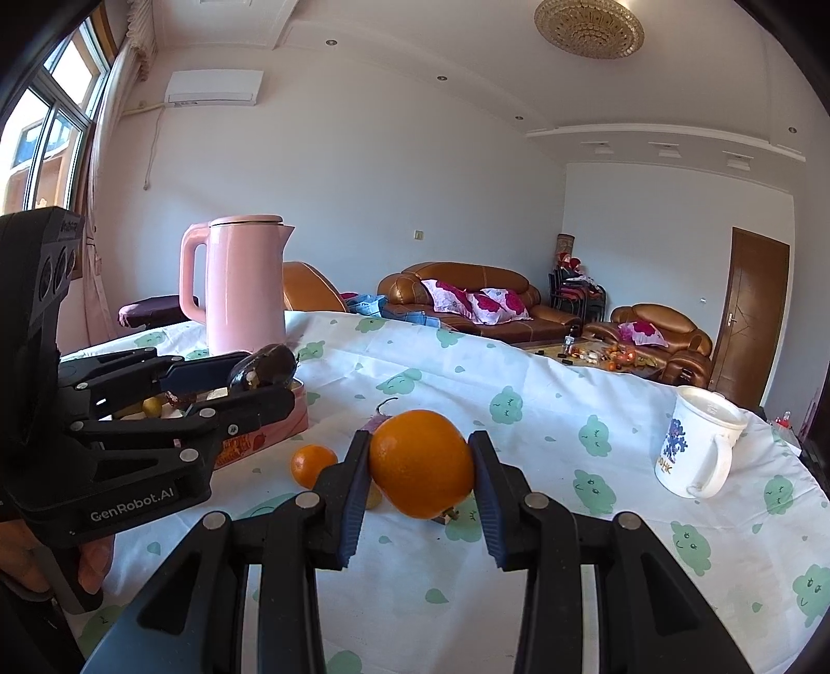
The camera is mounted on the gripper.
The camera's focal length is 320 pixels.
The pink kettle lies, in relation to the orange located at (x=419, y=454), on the left side of it in the image.
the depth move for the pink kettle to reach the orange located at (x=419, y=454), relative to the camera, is closer
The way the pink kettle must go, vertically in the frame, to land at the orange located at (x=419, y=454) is down.
